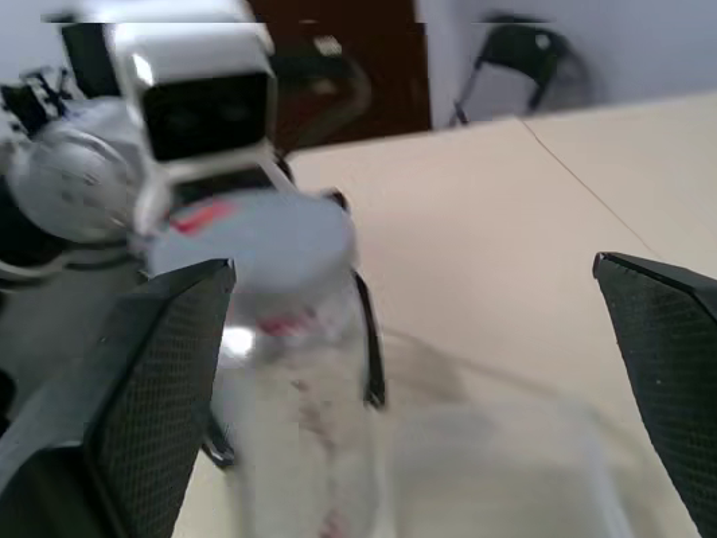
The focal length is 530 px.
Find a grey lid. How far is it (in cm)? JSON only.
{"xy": [287, 241], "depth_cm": 13.0}
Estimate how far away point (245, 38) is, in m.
0.162
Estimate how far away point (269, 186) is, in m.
0.198
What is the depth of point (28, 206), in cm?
26.8
